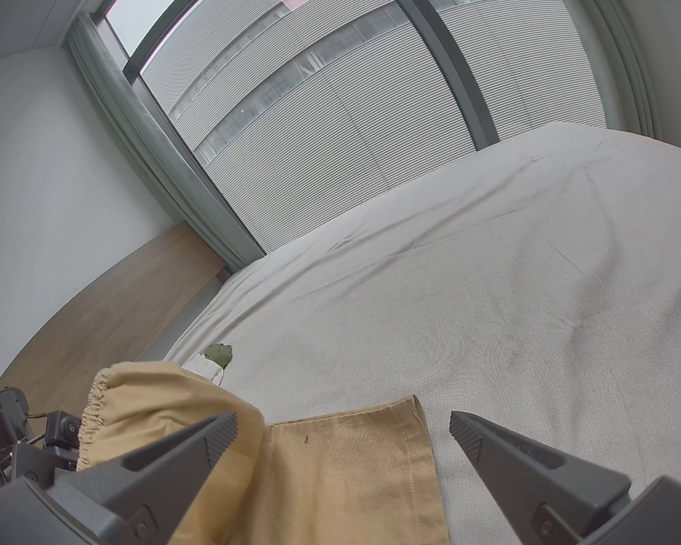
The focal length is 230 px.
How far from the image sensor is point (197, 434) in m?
0.060

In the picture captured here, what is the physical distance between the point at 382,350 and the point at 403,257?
0.215 meters

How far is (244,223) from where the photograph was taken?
4.487 feet

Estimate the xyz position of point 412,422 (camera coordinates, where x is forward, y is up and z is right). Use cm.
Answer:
(17.0, -12.8, 6.3)

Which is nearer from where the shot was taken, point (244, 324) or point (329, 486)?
point (329, 486)

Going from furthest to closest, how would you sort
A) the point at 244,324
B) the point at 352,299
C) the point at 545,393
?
the point at 244,324 → the point at 352,299 → the point at 545,393

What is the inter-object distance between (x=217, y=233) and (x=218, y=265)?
0.688ft

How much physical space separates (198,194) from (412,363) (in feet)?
4.544

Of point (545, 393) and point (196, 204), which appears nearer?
point (545, 393)

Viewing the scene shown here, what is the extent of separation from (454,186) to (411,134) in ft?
1.844

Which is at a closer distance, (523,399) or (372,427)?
(523,399)

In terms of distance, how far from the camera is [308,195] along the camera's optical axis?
122.7 centimetres

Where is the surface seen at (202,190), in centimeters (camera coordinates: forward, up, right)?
(117.2, 47.3, -77.5)

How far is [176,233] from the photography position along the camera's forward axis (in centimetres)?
120.3

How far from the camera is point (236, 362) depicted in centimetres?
46.8

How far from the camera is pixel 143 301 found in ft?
2.931

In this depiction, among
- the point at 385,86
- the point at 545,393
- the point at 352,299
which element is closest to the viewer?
the point at 545,393

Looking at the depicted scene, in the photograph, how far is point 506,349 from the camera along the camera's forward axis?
184mm

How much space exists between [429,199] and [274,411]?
63.8cm

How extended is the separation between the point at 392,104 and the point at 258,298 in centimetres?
102.7

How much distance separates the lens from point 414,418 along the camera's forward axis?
171 millimetres

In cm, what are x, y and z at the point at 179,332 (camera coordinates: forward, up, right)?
(103.1, -29.4, -83.8)

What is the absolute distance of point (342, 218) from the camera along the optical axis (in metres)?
1.013
